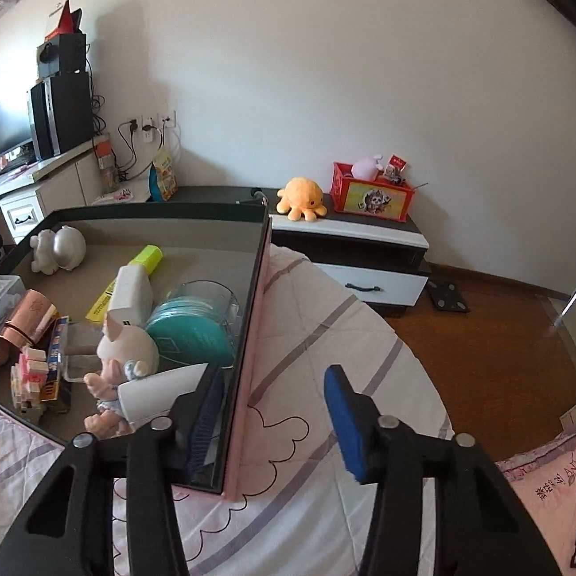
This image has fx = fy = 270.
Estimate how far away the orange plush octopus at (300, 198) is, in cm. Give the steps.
Real size ≈ 15.8 cm
Edges: (280, 198), (322, 199)
Size in pixels = √((322 - 280)² + (199 - 198)²) = 42 px
Depth = focal length × real size / size in pixels = 270 × 15.8 / 42 = 101.6 cm
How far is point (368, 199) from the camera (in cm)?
99.9
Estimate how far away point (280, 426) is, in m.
0.16
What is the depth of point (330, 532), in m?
0.11
